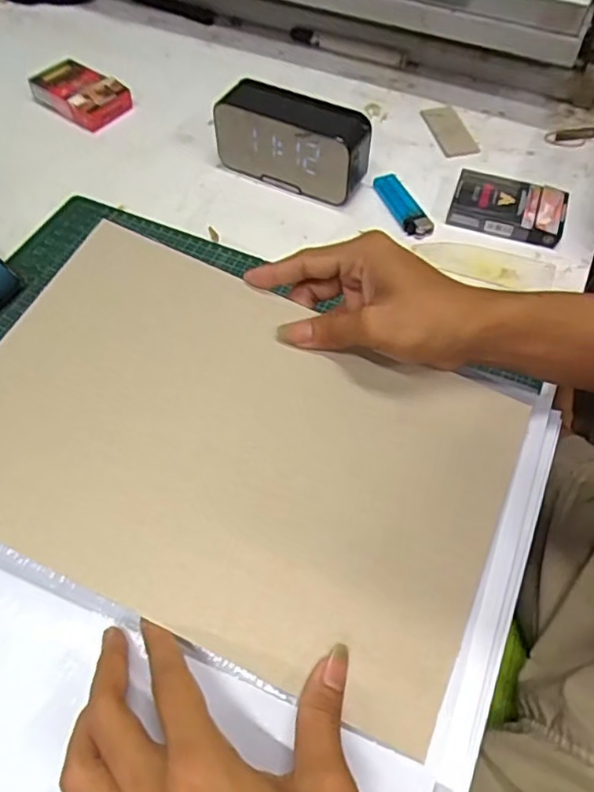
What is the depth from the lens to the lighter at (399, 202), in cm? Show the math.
Edge pixels: (378, 176), (425, 236)
Actual size across the line of sight ~ 7.0 cm
Apparent size = sqrt((425 - 378)**2 + (236 - 176)**2) = 76 px
Focal length ~ 610 px
Distance = focal length * actual size / apparent size = 610 * 7.0 / 76 = 56.2 cm
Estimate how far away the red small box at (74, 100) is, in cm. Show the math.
Edge pixels: (41, 71), (122, 115)
Actual size across the line of sight ~ 9.7 cm
Apparent size = sqrt((122 - 41)**2 + (115 - 71)**2) = 92 px
Distance = focal length * actual size / apparent size = 610 * 9.7 / 92 = 64.3 cm
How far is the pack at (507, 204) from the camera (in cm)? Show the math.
Edge pixels: (453, 196), (565, 221)
Actual size across the line of sight ~ 10.4 cm
Apparent size = sqrt((565 - 453)**2 + (221 - 196)**2) = 115 px
Distance = focal length * actual size / apparent size = 610 * 10.4 / 115 = 55.2 cm
